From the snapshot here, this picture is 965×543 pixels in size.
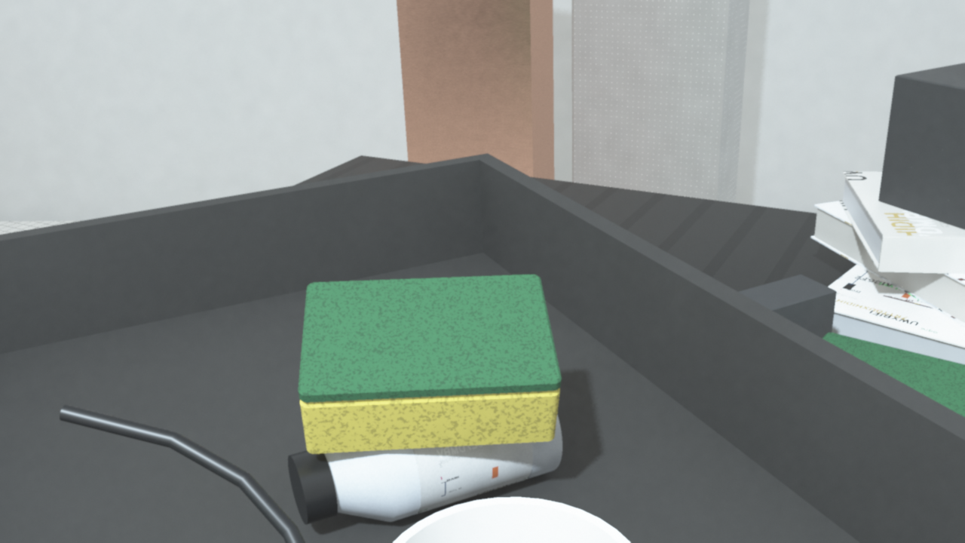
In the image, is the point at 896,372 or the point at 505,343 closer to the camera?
the point at 505,343

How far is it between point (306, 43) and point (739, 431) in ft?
8.05

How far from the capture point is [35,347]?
0.59 metres

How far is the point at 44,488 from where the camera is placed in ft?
1.47

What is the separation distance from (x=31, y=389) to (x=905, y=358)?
0.47 metres

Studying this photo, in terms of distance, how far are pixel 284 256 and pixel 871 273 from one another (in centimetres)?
38.3

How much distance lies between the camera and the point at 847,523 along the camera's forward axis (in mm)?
394

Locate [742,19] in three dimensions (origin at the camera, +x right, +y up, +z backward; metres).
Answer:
(0.506, 0.492, -1.826)

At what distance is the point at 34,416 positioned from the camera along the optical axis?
0.51m

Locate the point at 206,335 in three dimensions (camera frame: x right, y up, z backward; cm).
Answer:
(-17.5, -4.0, -59.2)

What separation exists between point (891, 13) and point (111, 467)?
2584 mm

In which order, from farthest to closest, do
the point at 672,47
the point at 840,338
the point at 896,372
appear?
the point at 672,47 > the point at 840,338 > the point at 896,372

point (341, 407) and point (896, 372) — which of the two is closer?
point (341, 407)

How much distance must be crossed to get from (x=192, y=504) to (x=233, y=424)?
6.8 cm

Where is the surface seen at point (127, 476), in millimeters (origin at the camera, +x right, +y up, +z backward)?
(-172, -99, -454)

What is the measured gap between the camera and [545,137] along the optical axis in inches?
65.05

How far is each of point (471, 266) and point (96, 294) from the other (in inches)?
9.91

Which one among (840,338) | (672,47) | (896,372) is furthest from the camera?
(672,47)

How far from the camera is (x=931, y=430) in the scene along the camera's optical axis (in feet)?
1.13

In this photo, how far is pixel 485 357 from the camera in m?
0.38

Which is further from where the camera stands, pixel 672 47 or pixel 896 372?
pixel 672 47

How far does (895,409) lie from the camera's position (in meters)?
0.36

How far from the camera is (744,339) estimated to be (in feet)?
1.42
